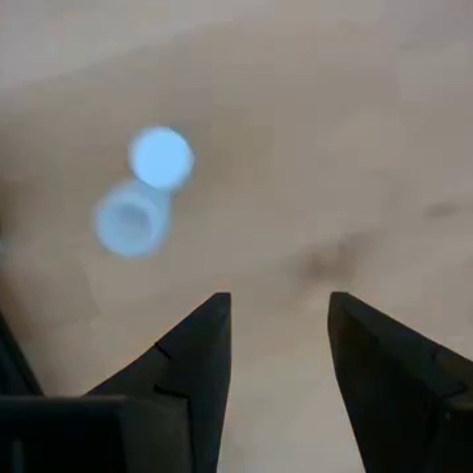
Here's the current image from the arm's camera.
The approach depth from the fingertips to the pale bluish cap seen at (146, 191) is about 99 mm.
Seen from the wrist camera, the pale bluish cap seen at (146, 191) is offset from the fingertips by 53 mm left.
In tool coordinates, the vertical delta from the gripper's pointing axis to the pale bluish cap seen at (146, 191) is 9 mm up.
